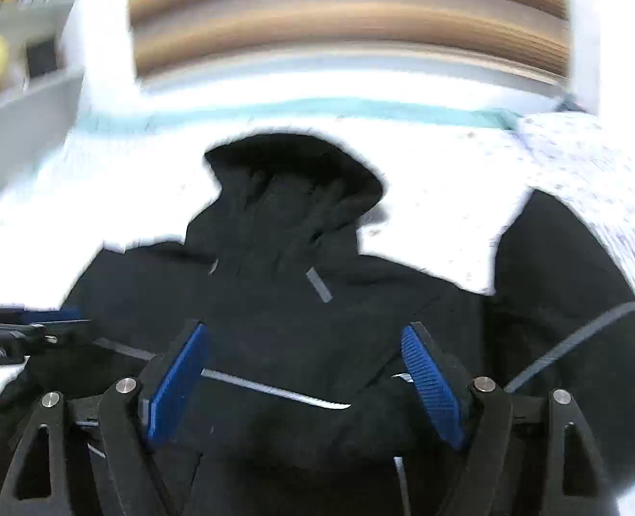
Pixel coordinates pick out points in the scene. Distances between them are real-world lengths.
The segment joining the point at [393, 228] and the point at [354, 188] has a length of 88 mm.
The distance from the point at [393, 162] to the point at [329, 16] is 454 mm.
From the lens, the point at [323, 486] is about 173 mm away.
The z-distance from the camera to the point at [329, 16] is 594 mm.
Straight-line distance, the point at [323, 486] to the point at [360, 37]: 889 mm.
The front-to-back separation from the point at [393, 228] back to the point at [393, 162] is 131 mm.
